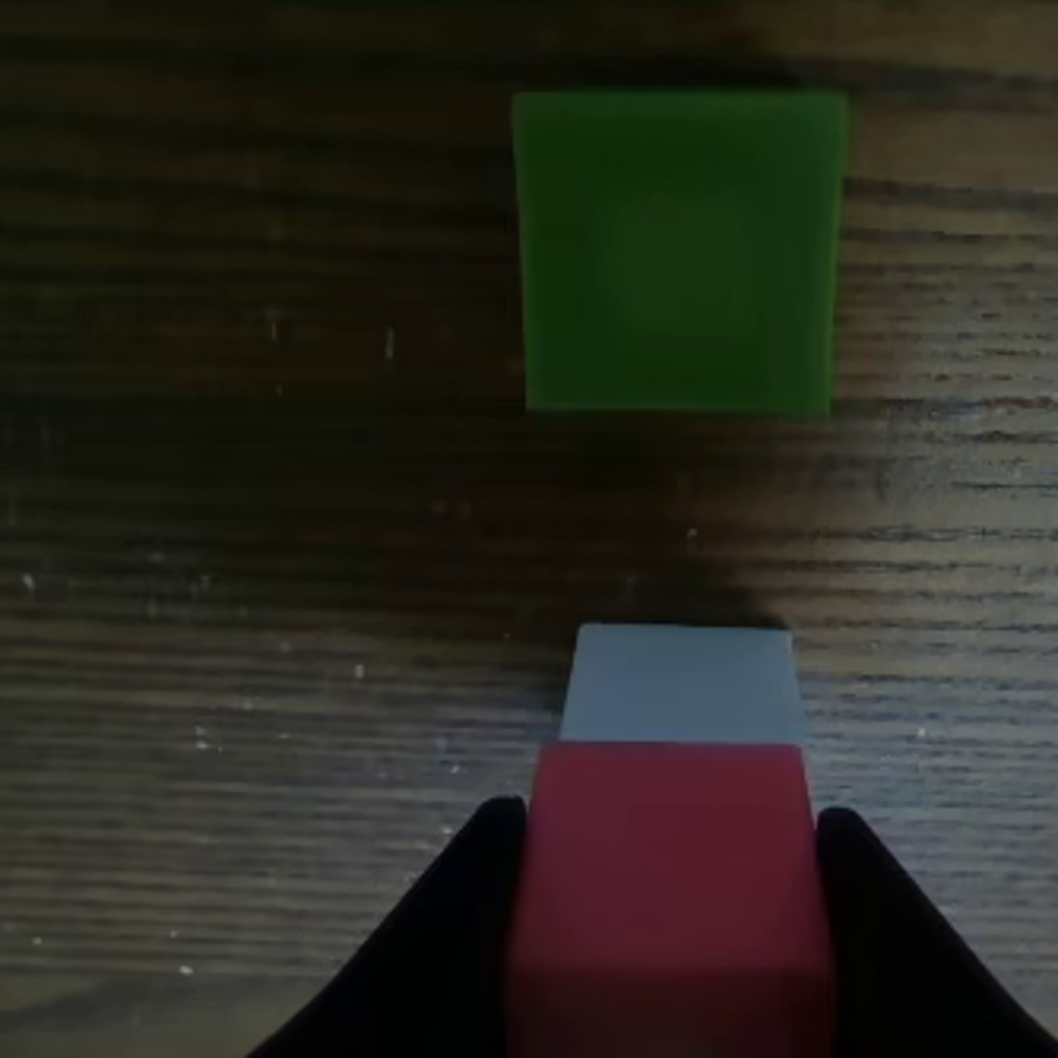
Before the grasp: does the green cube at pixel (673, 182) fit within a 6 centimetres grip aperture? Yep.
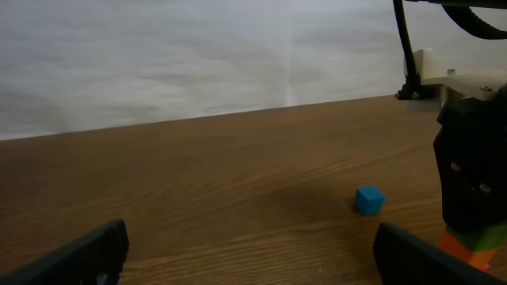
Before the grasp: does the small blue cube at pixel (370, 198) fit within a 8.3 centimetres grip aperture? Yep.
